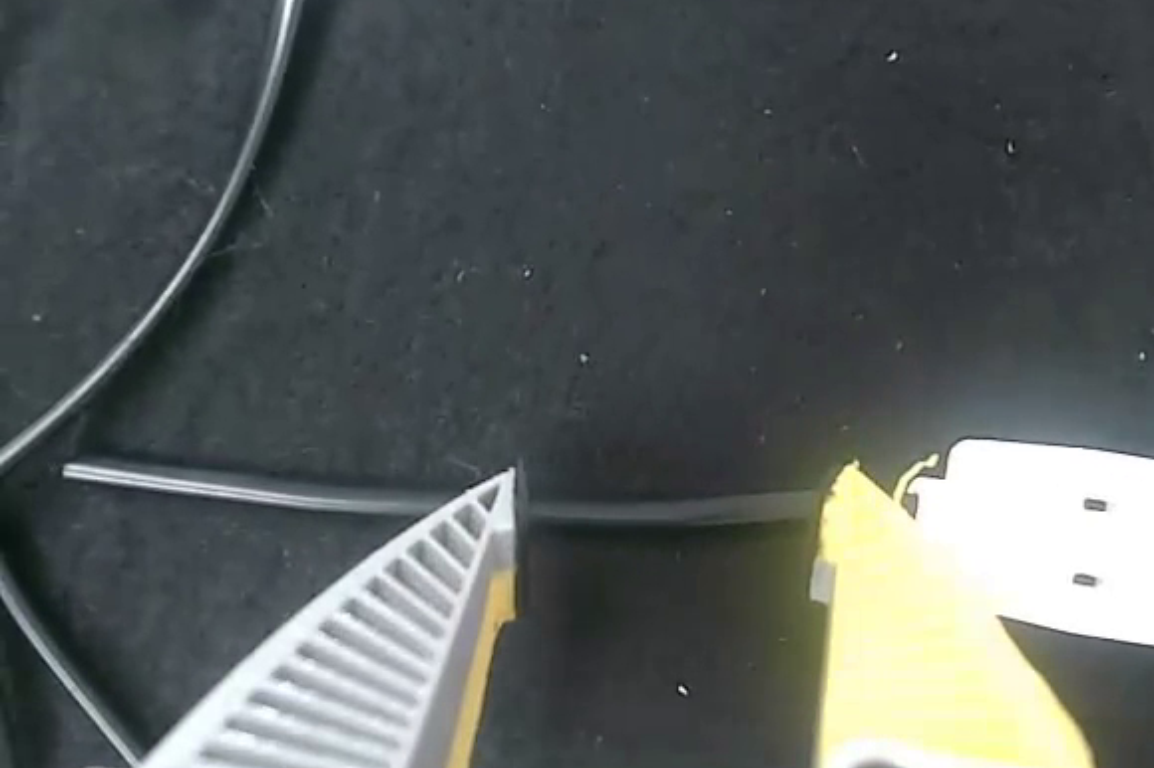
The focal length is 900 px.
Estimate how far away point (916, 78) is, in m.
0.17
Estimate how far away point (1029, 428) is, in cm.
16.5
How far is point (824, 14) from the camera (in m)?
0.17
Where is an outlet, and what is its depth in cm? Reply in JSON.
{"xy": [1095, 546], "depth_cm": 14.3}
